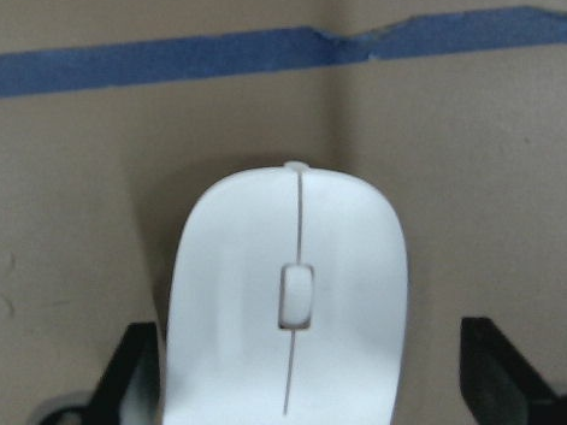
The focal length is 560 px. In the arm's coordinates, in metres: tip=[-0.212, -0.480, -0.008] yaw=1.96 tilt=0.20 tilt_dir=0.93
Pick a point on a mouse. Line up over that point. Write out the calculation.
Mouse: pixel (288, 304)
Where the gripper would land: (307, 341)
Gap right in the picture ≈ -0.009 m
Gap up in the picture ≈ 0.026 m
Picture right, in the arm's axes = (cos(yaw), sin(yaw)) = (cos(1.96), sin(1.96)) = (-0.379, 0.925)
Picture up, in the arm's axes = (-sin(yaw), cos(yaw)) = (-0.925, -0.379)
Move = gap right × picture right + gap up × picture up = -0.009 × (-0.379, 0.925) + 0.026 × (-0.925, -0.379) = (-0.021, -0.018) m
Goal = tip + move = (-0.212, -0.480) + (-0.021, -0.018) = (-0.233, -0.498) m
Distance to move = √((-0.021)² + (-0.018)²) = 0.028 m
Lined up to begin with (within 0.02 m)? 0.028 ≥ 0.02, so no
